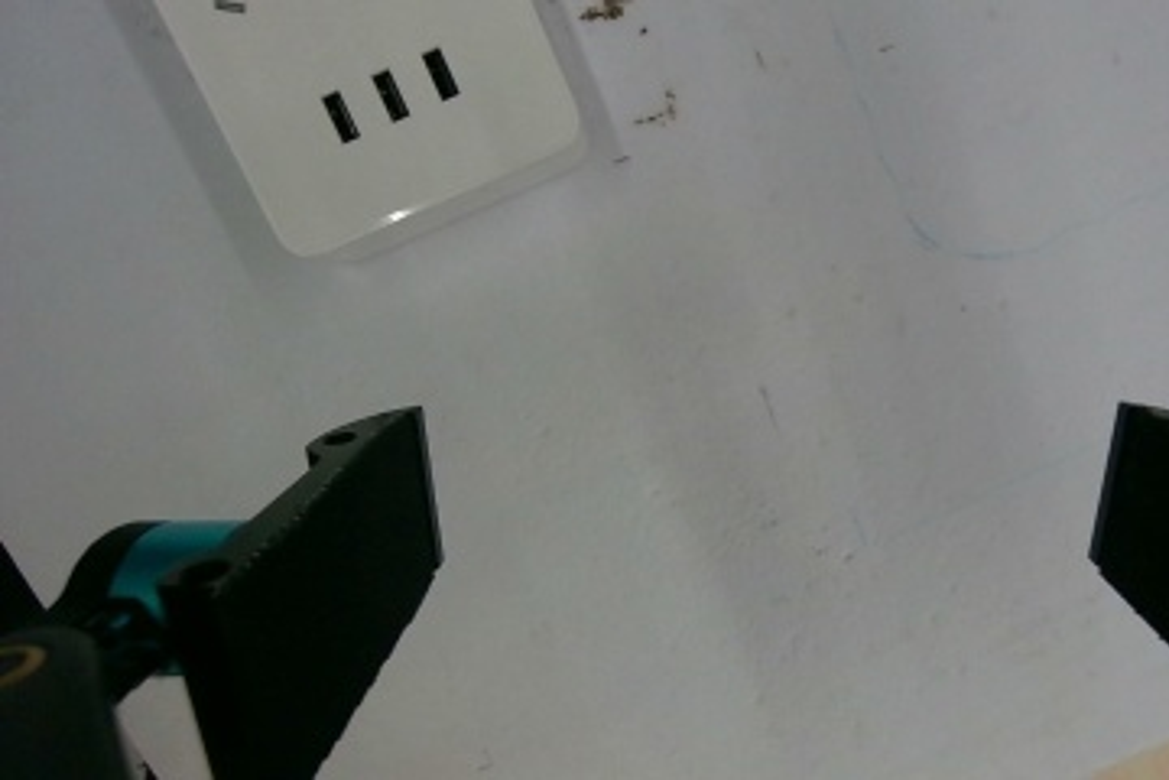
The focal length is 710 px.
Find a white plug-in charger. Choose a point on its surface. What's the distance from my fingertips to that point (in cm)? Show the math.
Where the fingertips would meet: at (743, 430), depth ≈ 11.2 cm
White plug-in charger: at (394, 105), depth ≈ 18.0 cm
Ahead = object depth - fingertip depth = 18.0 - 11.2 = 6.8 cm
Right of the fingertips ≈ -8.4 cm
Down from the fingertips ≈ -7.9 cm
Distance = √(ahead² + right² + down²) = √(6.8² + (-8.4)² + (-7.9)²) = 13.4 cm
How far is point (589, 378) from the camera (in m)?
0.223
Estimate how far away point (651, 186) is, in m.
0.215
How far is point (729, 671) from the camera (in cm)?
24.1
